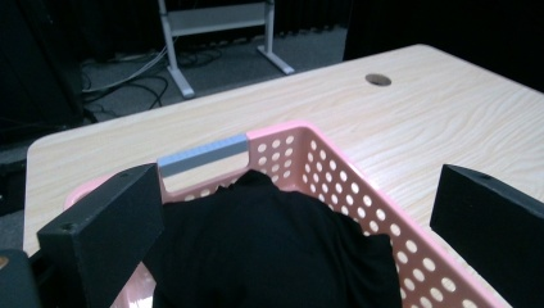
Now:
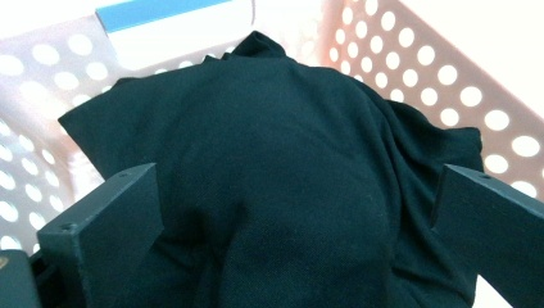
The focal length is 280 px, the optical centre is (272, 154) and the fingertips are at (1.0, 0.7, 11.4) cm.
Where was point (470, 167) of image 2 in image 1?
[385, 260]
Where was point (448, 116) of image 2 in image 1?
[373, 225]
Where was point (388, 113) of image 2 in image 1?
[338, 223]
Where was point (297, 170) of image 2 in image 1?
[275, 264]
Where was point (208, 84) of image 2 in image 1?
[221, 207]
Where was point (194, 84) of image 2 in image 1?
[211, 207]
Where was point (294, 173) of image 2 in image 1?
[274, 266]
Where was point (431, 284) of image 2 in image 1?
out of view
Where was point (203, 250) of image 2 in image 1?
out of view
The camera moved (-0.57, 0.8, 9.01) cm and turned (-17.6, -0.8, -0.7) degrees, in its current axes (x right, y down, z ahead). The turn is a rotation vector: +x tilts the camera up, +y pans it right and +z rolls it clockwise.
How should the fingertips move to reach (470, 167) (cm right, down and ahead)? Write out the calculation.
In image 1: (385, 260)
Lens distortion: small
Without the rotation = (385, 260) rotated by (17.6, 0.8, 0.7) degrees = (381, 171)
Disparity in x = 381 - 470 = -89 px
Pixels from centre = 381 - 272 = 109 px
Depth = (focal length * move right - pixels from centre * move ahead) / disparity = (280 * (-0.57) - 109 * 9.01) / (-89) = (-159.6 - 982.09) / (-89) = -1141.69 / (-89) = 12.8 cm
Right of the camera = (x - centre x) * depth / focal length = (470 - 272) * 12.8 / 280 = 9.1 cm
Down from the camera = (y - centre y) * depth / focal length = (167 - 154) * 12.8 / 280 = 0.6 cm
From the fingertips = (right, down, depth) - fingertips = (9.1, 0.6, 12.8) - (1.0, 0.7, 11.4) = (8.1, -0.1, 1.4) cm
Is that point where the fingertips would close? no
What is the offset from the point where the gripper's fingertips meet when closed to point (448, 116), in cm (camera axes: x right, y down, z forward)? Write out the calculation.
In image 1: (373, 225)
Lens distortion: small
Without the rotation = (373, 225) rotated by (17.6, 0.8, 0.7) degrees = (374, 139)
Disparity in x = 374 - 448 = -74 px
Pixels from centre = 374 - 272 = 102 px
Depth = (focal length * move right - pixels from centre * move ahead) / disparity = (280 * (-0.57) - 102 * 9.01) / (-74) = (-159.6 - 919.02) / (-74) = -1078.62 / (-74) = 14.6 cm
Right of the camera = (x - centre x) * depth / focal length = (448 - 272) * 14.6 / 280 = 9.2 cm
Down from the camera = (y - centre y) * depth / focal length = (116 - 154) * 14.6 / 280 = -2.0 cm
From the fingertips = (right, down, depth) - fingertips = (9.2, -2.0, 14.6) - (1.0, 0.7, 11.4) = (8.2, -2.7, 3.2) cm
Is that point where the fingertips would close? no
